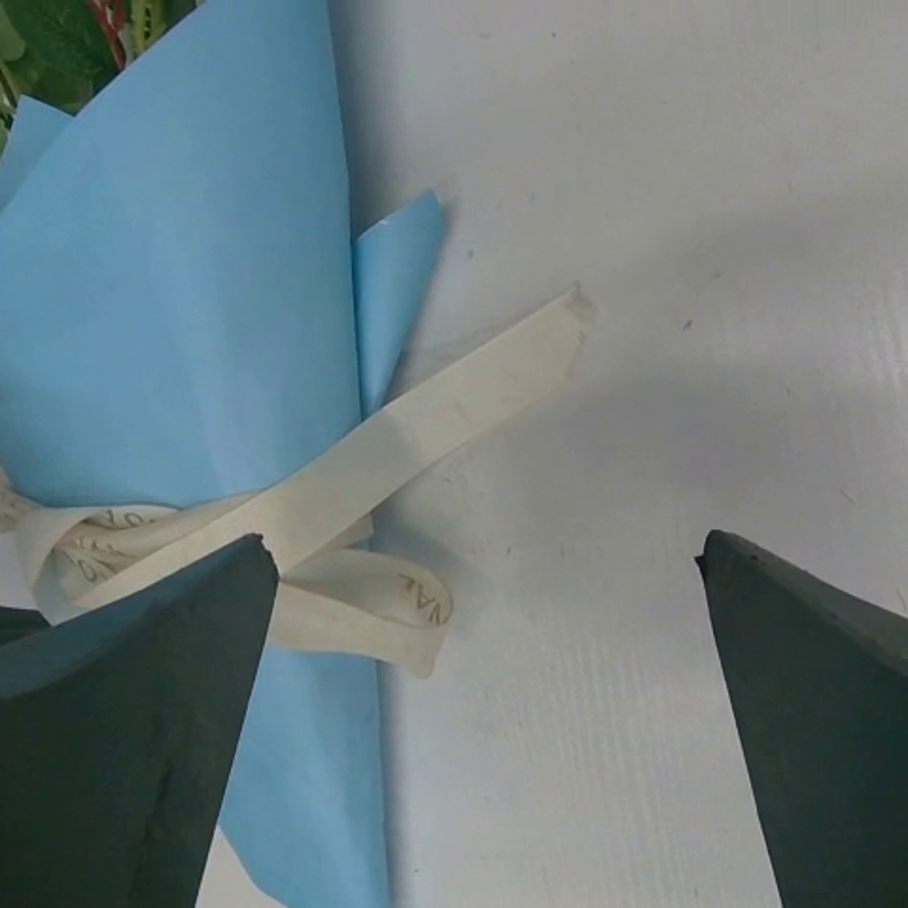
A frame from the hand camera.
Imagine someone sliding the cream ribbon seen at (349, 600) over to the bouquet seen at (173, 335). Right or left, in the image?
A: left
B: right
A
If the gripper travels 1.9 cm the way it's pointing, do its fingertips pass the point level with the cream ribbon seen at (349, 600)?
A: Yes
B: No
B
